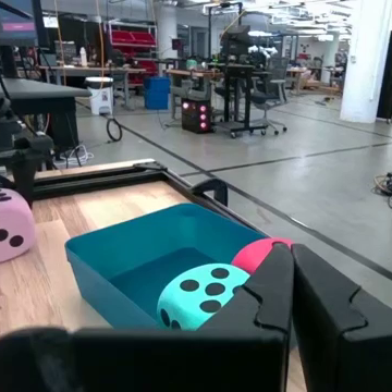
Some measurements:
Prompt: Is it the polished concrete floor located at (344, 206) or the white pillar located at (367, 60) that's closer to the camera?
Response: Should be the polished concrete floor.

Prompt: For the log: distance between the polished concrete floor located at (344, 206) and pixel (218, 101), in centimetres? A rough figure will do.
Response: About 322 centimetres.

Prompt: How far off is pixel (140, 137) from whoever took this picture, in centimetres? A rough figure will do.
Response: Somewhere near 469 centimetres.

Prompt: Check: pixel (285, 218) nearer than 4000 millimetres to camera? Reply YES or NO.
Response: YES

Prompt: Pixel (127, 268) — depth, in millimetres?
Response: The depth is 482 millimetres.

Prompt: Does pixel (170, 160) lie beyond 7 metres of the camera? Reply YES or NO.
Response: NO

